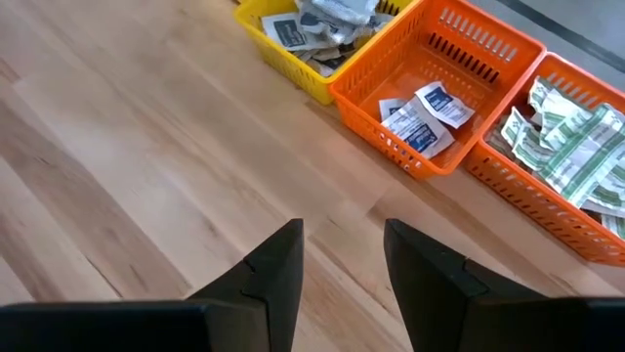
Prompt: Gripper needs to go left or right to reach the orange tray near <576, 229>?
Response: Right, that's it.

Prompt: How far is the green-and-white strip packet near <582, 162> from the end effector fingertips? I need it in centimetres.
Response: Something like 22.4 centimetres.

Prompt: 6 centimetres forward along the gripper axis — would that still leave it short of the orange tray near <576, 229>? (yes/no)
Response: Yes.

